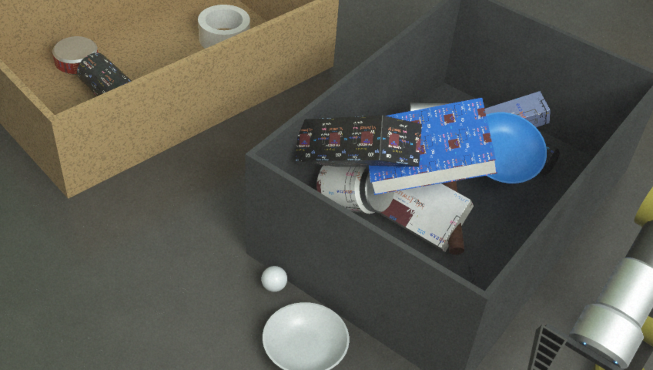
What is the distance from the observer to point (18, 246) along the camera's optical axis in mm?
1367

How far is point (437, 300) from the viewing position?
113.8cm

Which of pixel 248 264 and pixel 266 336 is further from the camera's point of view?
pixel 248 264

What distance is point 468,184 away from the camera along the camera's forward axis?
1.525 meters

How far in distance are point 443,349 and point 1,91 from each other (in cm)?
85.4

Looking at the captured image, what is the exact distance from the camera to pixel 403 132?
4.051 ft

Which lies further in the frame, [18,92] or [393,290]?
[18,92]

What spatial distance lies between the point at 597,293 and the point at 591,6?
842 millimetres

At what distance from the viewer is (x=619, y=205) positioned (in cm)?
151.7

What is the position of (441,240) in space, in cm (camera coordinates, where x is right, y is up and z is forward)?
(18.4, -8.9, 137.7)

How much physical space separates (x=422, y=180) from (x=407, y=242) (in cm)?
16.7

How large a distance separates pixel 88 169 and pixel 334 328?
1.645 feet

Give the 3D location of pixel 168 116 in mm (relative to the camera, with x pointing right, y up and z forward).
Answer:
(-275, 120, 1496)

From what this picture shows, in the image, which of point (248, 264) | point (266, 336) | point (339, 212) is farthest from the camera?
point (248, 264)

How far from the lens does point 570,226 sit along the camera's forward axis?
4.427 feet

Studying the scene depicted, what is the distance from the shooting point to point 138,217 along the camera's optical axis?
142.5 cm

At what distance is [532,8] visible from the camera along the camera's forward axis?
1942 millimetres

